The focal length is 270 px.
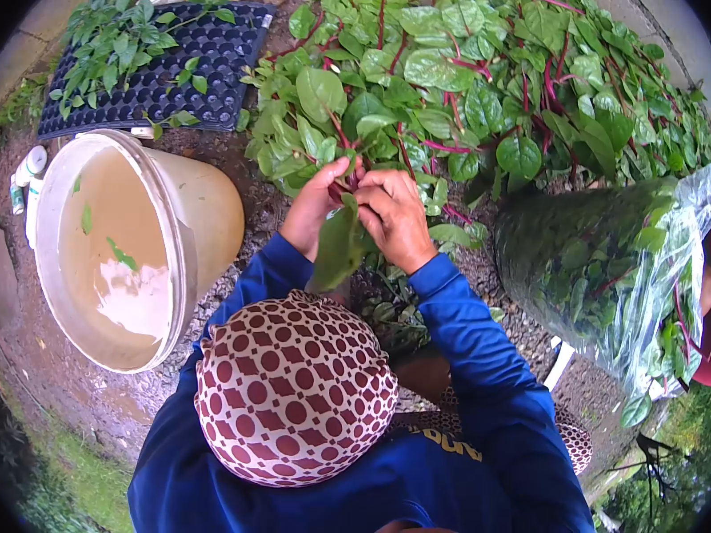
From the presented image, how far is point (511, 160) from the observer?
0.374 meters

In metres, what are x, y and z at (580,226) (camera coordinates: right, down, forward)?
(0.324, -0.058, 0.291)

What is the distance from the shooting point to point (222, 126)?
39.1cm

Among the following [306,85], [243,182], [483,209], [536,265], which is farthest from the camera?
[483,209]

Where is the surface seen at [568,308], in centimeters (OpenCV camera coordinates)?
(32.7, 6.5, 32.3)

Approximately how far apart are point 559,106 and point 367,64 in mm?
336

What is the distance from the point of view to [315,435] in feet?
0.361

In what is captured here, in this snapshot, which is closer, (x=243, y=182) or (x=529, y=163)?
(x=529, y=163)

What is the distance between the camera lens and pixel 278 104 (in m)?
0.346

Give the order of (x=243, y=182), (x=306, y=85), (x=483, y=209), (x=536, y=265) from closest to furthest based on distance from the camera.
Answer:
(x=306, y=85) < (x=536, y=265) < (x=243, y=182) < (x=483, y=209)

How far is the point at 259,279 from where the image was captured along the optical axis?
12.39 inches

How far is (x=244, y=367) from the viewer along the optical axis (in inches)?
4.66

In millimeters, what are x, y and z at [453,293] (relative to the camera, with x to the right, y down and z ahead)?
(115, 31, 306)

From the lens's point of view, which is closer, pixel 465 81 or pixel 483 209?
pixel 465 81

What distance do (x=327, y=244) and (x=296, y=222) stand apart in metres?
0.049

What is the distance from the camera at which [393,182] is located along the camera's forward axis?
0.950 feet

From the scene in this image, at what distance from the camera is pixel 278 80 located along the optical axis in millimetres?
334

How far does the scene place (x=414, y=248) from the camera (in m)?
0.309

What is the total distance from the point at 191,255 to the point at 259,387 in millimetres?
177

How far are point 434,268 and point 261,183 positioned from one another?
1.181 feet

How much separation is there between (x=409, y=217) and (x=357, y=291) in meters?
0.298

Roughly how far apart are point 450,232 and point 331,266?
0.834 ft
